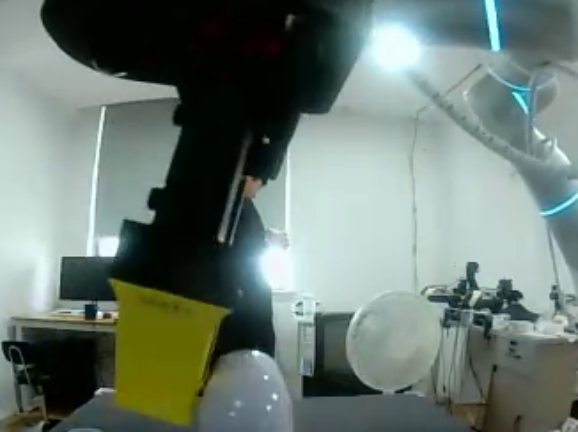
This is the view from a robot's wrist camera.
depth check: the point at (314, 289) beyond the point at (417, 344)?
yes
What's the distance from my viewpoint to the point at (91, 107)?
2.90 meters
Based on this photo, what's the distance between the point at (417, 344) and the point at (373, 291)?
1.77 meters
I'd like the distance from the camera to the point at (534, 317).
1.87 meters
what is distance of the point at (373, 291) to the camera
2.82 meters
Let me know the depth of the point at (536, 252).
2.71 meters
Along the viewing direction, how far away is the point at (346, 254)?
2.86 meters
